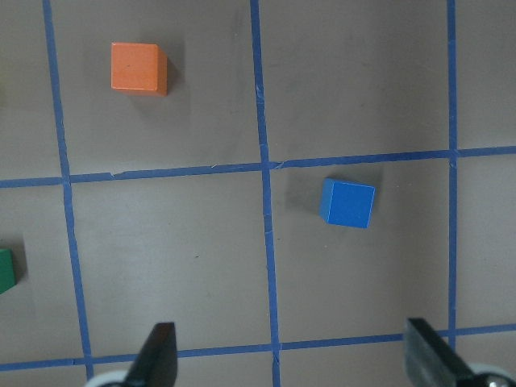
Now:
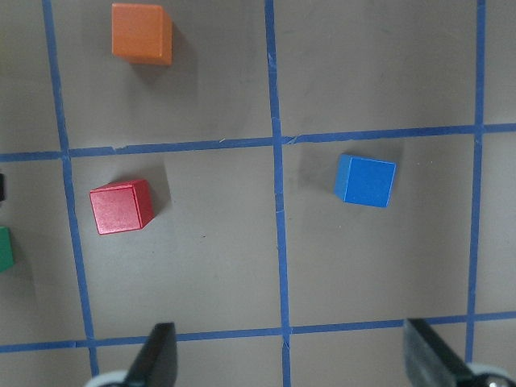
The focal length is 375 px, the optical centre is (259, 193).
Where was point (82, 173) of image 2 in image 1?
[82, 198]
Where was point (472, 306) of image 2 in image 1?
[453, 321]
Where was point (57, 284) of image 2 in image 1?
[56, 303]
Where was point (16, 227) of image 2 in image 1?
[18, 249]
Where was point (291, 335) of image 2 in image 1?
[281, 351]
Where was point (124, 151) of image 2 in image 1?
[122, 176]
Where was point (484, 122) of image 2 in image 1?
[458, 147]
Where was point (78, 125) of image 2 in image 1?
[78, 152]
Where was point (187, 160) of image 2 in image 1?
[181, 184]
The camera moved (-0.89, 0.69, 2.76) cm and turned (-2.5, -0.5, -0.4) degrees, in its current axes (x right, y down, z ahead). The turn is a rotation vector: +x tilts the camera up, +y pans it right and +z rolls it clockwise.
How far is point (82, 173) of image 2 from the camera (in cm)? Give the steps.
Same point in image 1: (82, 198)
Lens distortion: small
With the camera's turn undone = (82, 198) rotated by (2.5, 0.5, 0.4) degrees = (86, 180)
Disparity in y = 180 - 173 = 7 px, too small to triangulate
Estimated depth ≈ 43.4 cm
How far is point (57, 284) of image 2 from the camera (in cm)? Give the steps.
Same point in image 1: (56, 303)
Lens distortion: small
With the camera's turn undone = (56, 303) rotated by (2.5, 0.5, 0.4) degrees = (62, 284)
Disparity in x = 62 - 57 = 5 px, too small to triangulate
Estimated depth ≈ 45.5 cm
